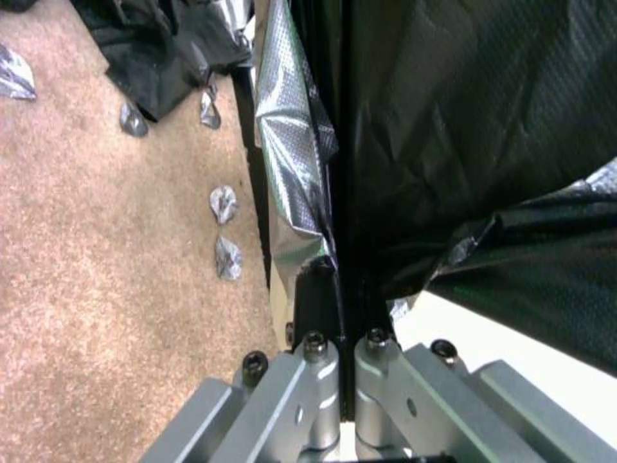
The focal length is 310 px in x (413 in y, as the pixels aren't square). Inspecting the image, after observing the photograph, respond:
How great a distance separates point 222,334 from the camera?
464mm

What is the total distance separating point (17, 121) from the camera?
0.349 meters

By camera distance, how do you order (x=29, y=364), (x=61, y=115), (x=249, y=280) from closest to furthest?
(x=29, y=364) < (x=61, y=115) < (x=249, y=280)

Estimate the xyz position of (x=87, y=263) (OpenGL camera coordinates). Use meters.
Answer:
(-0.255, -0.026, -0.357)

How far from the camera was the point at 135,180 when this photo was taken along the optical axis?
0.441 metres

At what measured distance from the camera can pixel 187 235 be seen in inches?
18.85

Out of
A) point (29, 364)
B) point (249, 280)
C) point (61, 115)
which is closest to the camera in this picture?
point (29, 364)

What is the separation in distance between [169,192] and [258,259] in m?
0.176

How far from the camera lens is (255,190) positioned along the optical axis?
0.651 m

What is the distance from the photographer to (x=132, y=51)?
19.58 inches

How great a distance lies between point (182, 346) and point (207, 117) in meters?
0.348

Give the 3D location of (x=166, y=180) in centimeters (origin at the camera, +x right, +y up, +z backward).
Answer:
(-22.1, 6.2, -48.4)

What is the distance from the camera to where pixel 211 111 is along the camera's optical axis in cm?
62.8

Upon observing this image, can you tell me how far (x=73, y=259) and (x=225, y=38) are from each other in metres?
0.487

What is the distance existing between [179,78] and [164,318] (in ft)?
1.046

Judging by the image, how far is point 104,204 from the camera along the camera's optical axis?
1.297ft

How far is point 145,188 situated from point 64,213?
0.109m

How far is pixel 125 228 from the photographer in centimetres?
40.6

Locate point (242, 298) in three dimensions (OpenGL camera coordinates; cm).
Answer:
(-11.0, -8.1, -51.7)

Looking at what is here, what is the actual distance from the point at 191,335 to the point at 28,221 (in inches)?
7.98

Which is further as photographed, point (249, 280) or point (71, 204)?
point (249, 280)

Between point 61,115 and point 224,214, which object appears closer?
point 61,115

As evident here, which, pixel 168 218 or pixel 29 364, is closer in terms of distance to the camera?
pixel 29 364
